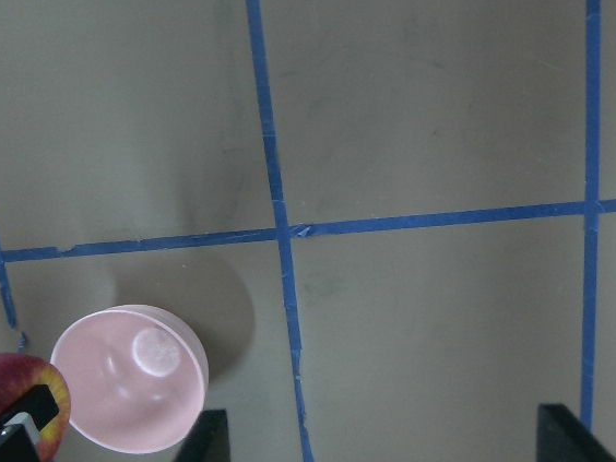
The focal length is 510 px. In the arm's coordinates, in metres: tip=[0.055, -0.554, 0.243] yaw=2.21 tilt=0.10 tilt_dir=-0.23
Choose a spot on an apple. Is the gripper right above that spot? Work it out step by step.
Apple: pixel (15, 371)
Where the gripper would land: (382, 258)
Gap right in the image: about -0.211 m
Gap up in the image: about -0.038 m
Image right, in the arm's axes = (cos(yaw), sin(yaw)) = (cos(2.21), sin(2.21)) = (-0.597, 0.803)
Image up, in the arm's axes = (-sin(yaw), cos(yaw)) = (-0.803, -0.597)
Move = gap right * image right + gap up * image up = -0.211 * (-0.597, 0.803) + (-0.038) * (-0.803, -0.597) = (0.156, -0.147) m
New position = tip + move = (0.055, -0.554) + (0.156, -0.147) = (0.211, -0.701) m
Distance to move = sqrt(0.156^2 + (-0.147)^2) = 0.214 m
Lined up (within 0.02 m)? 0.214 >= 0.02, so no
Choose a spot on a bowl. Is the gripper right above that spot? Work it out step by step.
Bowl: pixel (132, 363)
Where the gripper would land: (382, 258)
Gap right in the image: about -0.216 m
Gap up in the image: about -0.093 m
Image right, in the arm's axes = (cos(yaw), sin(yaw)) = (cos(2.21), sin(2.21)) = (-0.597, 0.803)
Image up, in the arm's axes = (-sin(yaw), cos(yaw)) = (-0.803, -0.597)
Move = gap right * image right + gap up * image up = -0.216 * (-0.597, 0.803) + (-0.093) * (-0.803, -0.597) = (0.204, -0.118) m
New position = tip + move = (0.055, -0.554) + (0.204, -0.118) = (0.259, -0.672) m
Distance to move = sqrt(0.204^2 + (-0.118)^2) = 0.236 m
Lined up (within 0.02 m)? 0.236 >= 0.02, so no
